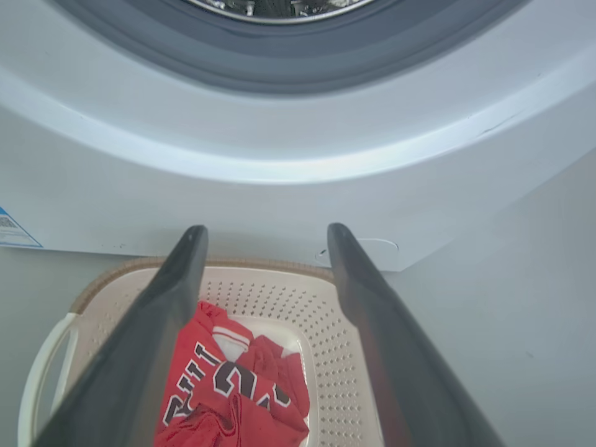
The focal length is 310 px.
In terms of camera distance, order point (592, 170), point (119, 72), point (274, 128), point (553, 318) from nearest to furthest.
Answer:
point (119, 72) → point (274, 128) → point (553, 318) → point (592, 170)

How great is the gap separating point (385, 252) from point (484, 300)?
285mm

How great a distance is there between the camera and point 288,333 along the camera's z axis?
434mm

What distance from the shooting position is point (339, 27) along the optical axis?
0.776 ft

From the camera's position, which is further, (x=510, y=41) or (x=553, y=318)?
(x=553, y=318)

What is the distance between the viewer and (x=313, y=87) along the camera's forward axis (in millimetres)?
218

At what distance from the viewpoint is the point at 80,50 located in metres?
0.18

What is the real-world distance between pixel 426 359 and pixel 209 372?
0.973 feet

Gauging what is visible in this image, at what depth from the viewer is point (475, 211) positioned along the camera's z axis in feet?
1.15

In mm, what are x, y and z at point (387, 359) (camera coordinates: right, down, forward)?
(19, 29, 66)

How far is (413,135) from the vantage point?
0.27m

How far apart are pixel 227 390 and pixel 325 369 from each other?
0.15 meters

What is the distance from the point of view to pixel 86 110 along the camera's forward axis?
21.9 cm

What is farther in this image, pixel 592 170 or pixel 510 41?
pixel 592 170

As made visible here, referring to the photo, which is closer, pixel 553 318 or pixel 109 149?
pixel 109 149

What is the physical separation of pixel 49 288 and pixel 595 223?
3.881 ft

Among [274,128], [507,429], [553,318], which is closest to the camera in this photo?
[274,128]

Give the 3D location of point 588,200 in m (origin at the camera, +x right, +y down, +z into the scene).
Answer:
(0.783, -0.063, 0.849)

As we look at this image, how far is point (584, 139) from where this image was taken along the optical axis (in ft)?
0.84

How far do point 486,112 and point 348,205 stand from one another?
142 millimetres

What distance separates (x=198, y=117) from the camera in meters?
0.24

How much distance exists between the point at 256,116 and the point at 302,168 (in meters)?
0.07

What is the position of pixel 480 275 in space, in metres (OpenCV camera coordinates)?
(0.348, 0.100, 0.610)
